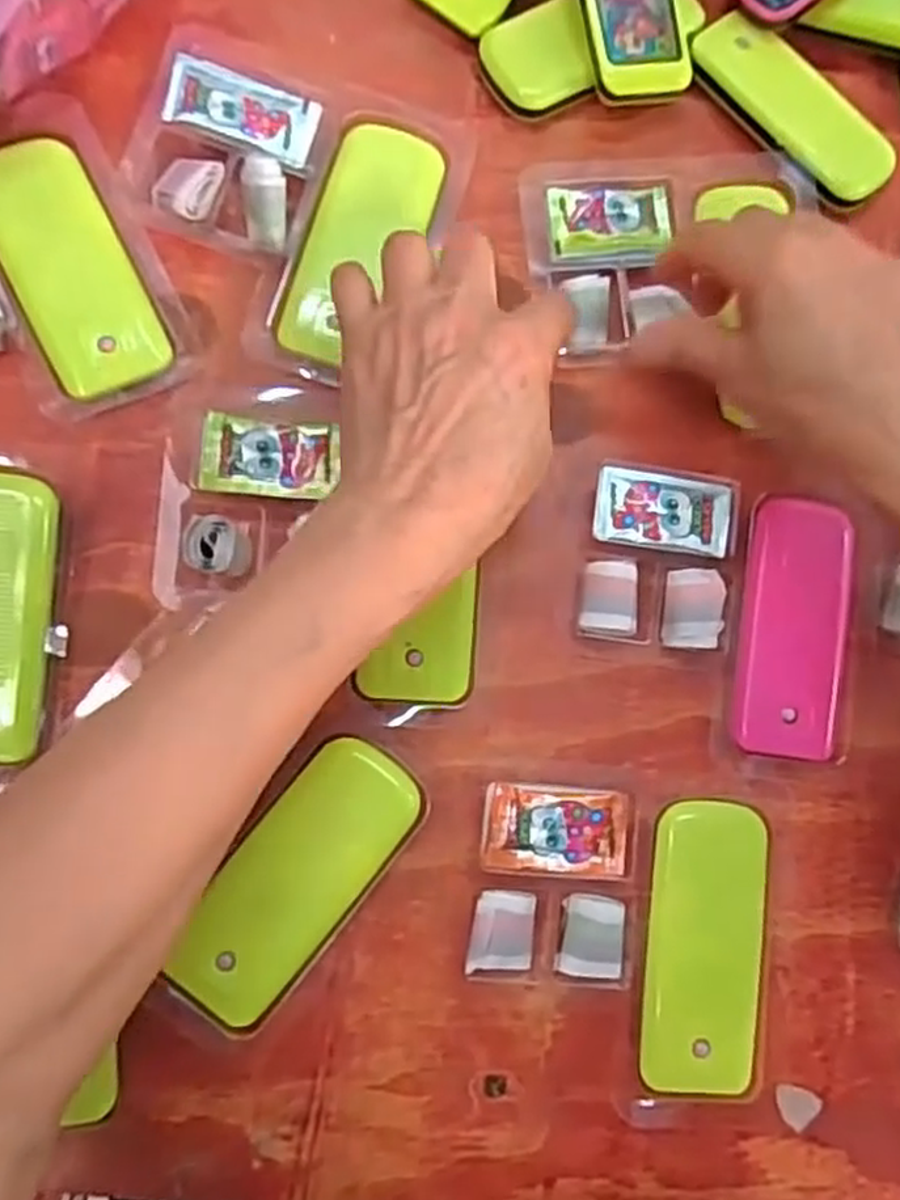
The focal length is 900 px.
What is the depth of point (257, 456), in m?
0.344
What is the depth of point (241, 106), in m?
0.361
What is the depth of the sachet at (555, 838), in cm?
34.4
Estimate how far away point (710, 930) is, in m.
0.336
